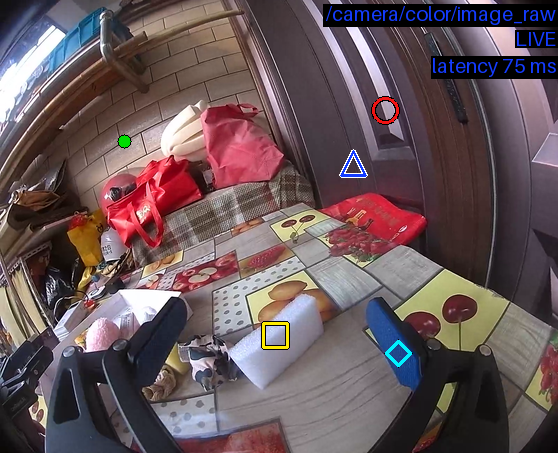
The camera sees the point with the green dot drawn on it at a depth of 87.8 cm.
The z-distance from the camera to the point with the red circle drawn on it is 47.2 cm.
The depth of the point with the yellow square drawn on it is 16.1 cm.
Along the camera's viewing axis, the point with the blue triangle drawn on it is 76.1 cm out.
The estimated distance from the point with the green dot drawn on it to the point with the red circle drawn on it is 122.1 cm.
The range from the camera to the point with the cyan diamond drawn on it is 6.9 cm.
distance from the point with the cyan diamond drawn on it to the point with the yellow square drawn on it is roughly 11.0 cm
